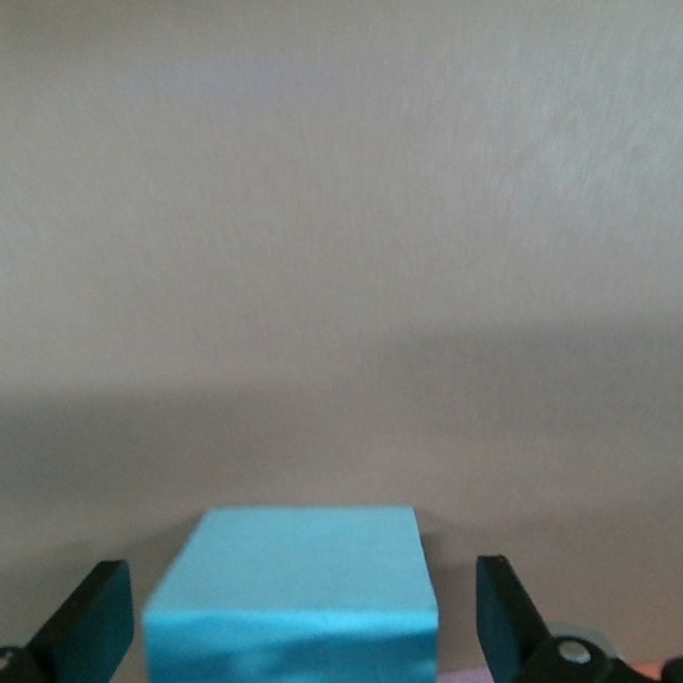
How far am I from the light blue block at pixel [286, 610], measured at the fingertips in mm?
Estimated at 42 mm.

